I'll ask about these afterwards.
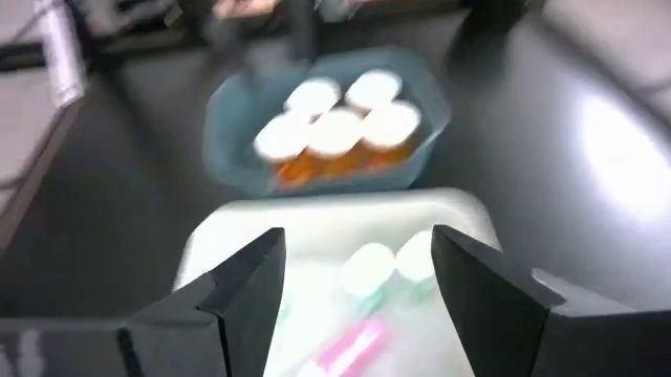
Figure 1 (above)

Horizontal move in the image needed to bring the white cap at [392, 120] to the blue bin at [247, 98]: left.
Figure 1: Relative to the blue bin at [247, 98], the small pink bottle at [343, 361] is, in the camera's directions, 100 millimeters to the right, 214 millimeters down and 138 millimeters back.
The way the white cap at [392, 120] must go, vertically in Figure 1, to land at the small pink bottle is down.
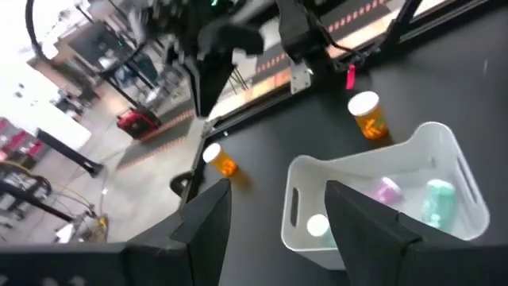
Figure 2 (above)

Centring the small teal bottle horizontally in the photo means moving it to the left.
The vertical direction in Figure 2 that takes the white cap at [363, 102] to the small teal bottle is down.
